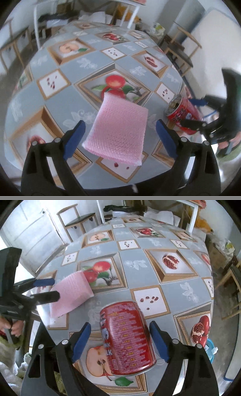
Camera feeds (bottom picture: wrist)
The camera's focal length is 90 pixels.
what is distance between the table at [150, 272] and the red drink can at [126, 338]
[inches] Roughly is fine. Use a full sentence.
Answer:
The distance of the table at [150, 272] from the red drink can at [126, 338] is about 7 in.
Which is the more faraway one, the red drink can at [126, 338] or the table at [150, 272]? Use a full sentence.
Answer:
Of the red drink can at [126, 338] and the table at [150, 272], the more remote from the camera is the table.
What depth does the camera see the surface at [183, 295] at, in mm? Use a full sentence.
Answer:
Looking through the camera, the surface at [183, 295] is about 169 mm away.
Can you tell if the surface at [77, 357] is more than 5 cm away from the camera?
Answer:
yes
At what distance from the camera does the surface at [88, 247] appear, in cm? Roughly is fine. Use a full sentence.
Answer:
The surface at [88, 247] is at a depth of 29 cm.
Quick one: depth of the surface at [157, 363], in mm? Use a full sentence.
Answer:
The surface at [157, 363] is at a depth of 121 mm.
